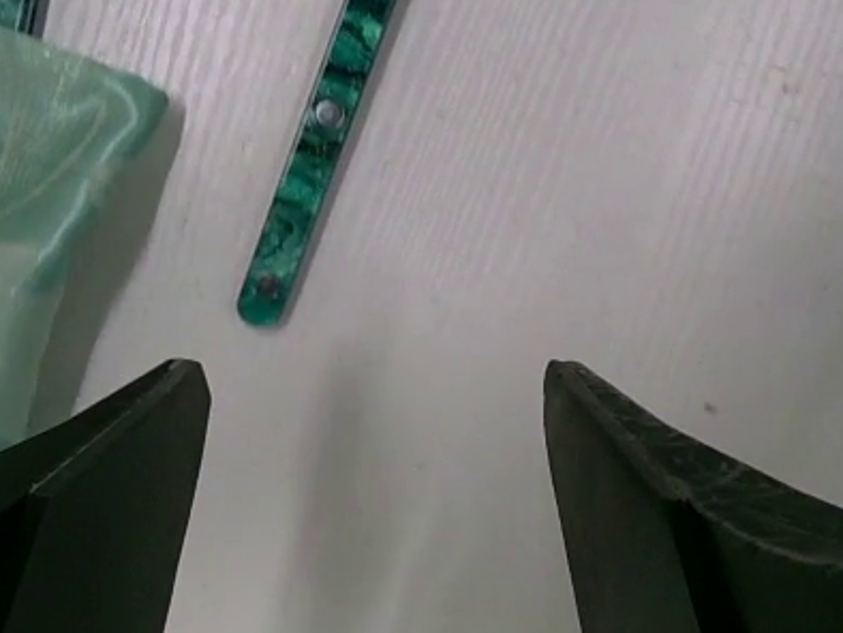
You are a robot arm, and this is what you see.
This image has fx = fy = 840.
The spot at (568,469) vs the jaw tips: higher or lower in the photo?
In the photo, the spot at (568,469) appears lower than the jaw tips.
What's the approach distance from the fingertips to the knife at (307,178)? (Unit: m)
0.074 m.
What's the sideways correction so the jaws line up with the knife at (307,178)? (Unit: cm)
1.8 cm to the left, roughly.
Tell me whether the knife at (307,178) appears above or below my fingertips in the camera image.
The knife at (307,178) appears above the fingertips in the camera image.
